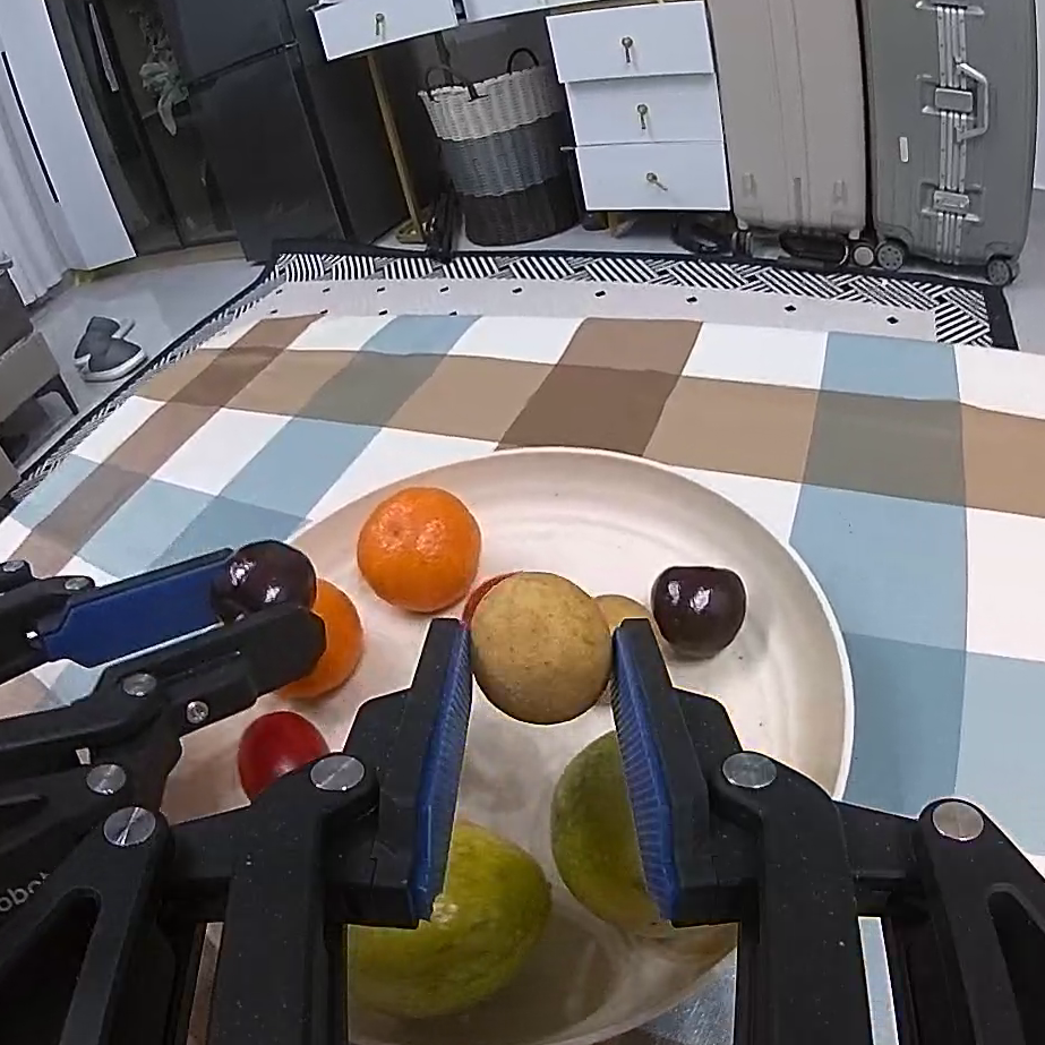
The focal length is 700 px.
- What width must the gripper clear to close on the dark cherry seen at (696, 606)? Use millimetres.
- ~29 millimetres
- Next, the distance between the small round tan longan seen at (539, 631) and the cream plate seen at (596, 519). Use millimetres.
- ~146 millimetres
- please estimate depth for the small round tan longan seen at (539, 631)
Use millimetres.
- ~118 millimetres
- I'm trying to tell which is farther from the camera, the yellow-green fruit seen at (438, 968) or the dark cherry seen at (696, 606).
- the dark cherry
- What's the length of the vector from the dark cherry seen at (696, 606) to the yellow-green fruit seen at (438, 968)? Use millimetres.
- ~127 millimetres
